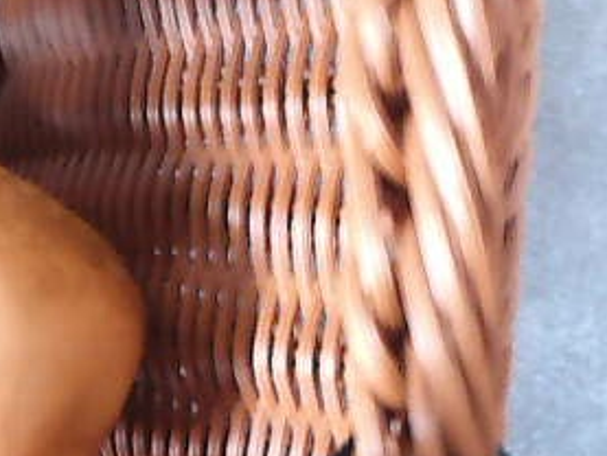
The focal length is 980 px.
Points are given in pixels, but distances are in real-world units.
Straight-line distance, the spot at pixel column 112, row 428 to the spot at pixel column 154, row 321: 2.2 centimetres.
The estimated depth of the spot at pixel column 454, row 305 from the camera is 8.8 centimetres.
Measured from the camera, the spot at pixel column 163, row 18 is 20.3 centimetres away.
The spot at pixel column 577, row 104 appears at a camera distance of 26.0 centimetres.
The spot at pixel column 154, row 321 sits 20.1 centimetres from the camera.
Measured from the camera, the spot at pixel column 246, row 358 is 18.6 centimetres away.
Between the spot at pixel column 112, row 428 and the spot at pixel column 362, row 327, the one closer to the camera is the spot at pixel column 362, row 327.
Measured in 3D, the distance from the spot at pixel column 246, row 358 to the spot at pixel column 454, row 305 is 10.2 centimetres.
